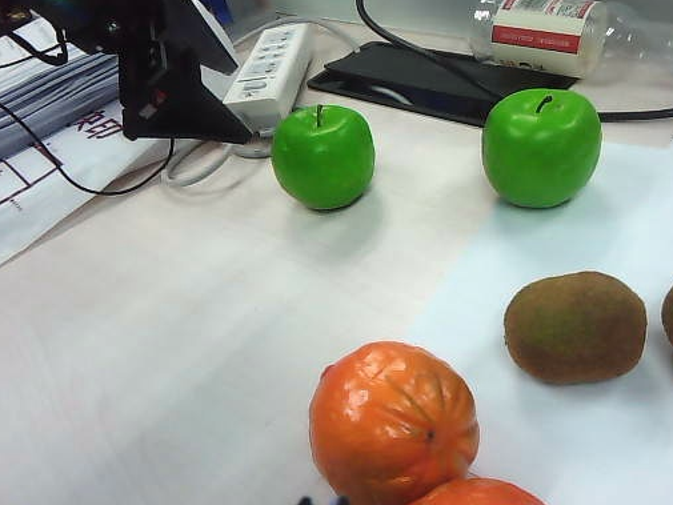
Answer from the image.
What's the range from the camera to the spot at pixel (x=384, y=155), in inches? Around 20.9in.
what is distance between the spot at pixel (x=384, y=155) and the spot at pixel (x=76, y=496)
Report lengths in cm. Roughly 34.3cm.
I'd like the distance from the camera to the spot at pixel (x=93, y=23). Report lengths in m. Maybe 0.353m.
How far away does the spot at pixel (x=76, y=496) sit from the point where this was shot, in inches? Somewhere near 13.5in.
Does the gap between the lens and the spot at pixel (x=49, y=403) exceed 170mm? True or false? True.
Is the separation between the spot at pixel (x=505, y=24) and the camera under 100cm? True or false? True.
